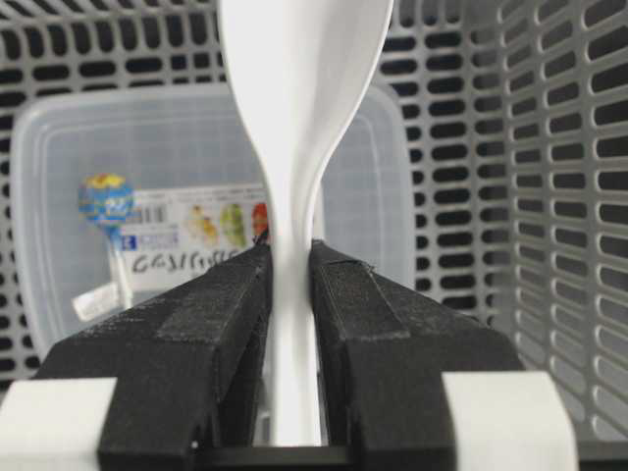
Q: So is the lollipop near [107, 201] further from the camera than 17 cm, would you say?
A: Yes.
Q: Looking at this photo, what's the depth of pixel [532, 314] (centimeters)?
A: 38.3
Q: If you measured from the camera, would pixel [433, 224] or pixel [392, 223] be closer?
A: pixel [392, 223]
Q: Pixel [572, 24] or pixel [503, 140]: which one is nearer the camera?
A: pixel [572, 24]
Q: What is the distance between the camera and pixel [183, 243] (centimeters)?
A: 32.9
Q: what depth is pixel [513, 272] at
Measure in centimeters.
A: 39.5
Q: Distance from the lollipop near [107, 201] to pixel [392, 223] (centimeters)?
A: 14.7
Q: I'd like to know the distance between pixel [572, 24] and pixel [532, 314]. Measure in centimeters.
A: 17.2
